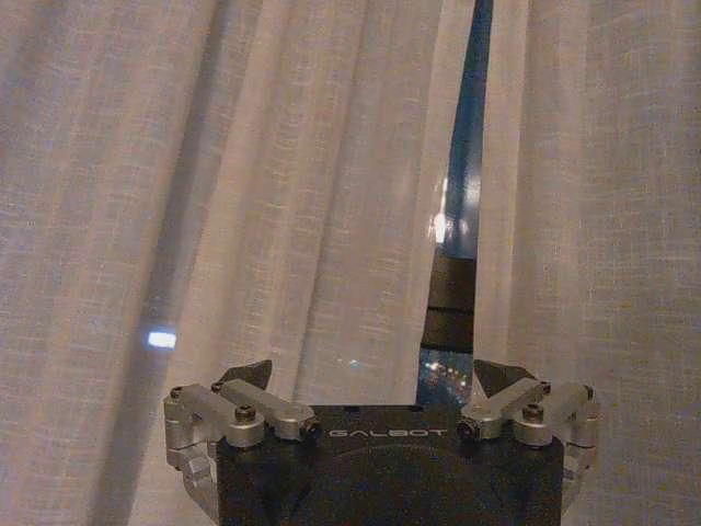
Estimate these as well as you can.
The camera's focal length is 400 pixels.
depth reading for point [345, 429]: 11.6cm
